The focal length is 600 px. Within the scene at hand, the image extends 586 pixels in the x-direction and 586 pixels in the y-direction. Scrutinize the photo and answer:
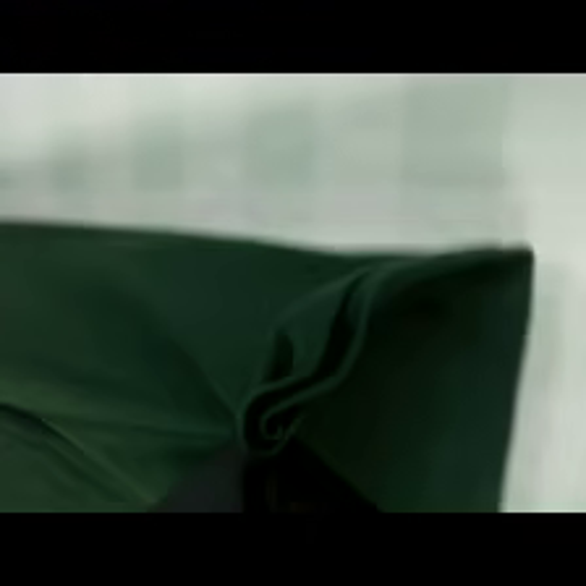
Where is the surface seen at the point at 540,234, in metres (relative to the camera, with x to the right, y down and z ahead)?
(0.105, -0.034, 0.221)

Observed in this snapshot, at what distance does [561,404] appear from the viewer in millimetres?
232

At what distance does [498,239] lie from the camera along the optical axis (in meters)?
0.231

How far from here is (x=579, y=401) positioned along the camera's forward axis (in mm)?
228

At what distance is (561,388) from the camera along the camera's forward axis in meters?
0.230

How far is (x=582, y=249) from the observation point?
0.703 ft

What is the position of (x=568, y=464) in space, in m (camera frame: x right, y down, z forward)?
(0.123, 0.054, 0.236)

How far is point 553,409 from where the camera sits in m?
0.234

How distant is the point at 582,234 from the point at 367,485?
0.125m

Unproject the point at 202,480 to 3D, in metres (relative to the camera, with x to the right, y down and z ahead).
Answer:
(-0.013, 0.038, 0.149)

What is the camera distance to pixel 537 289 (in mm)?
227

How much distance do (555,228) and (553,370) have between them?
5.4 centimetres

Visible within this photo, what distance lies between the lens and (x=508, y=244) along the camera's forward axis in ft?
0.750

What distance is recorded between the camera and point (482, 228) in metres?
0.233

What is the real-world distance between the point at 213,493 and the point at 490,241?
0.506 feet
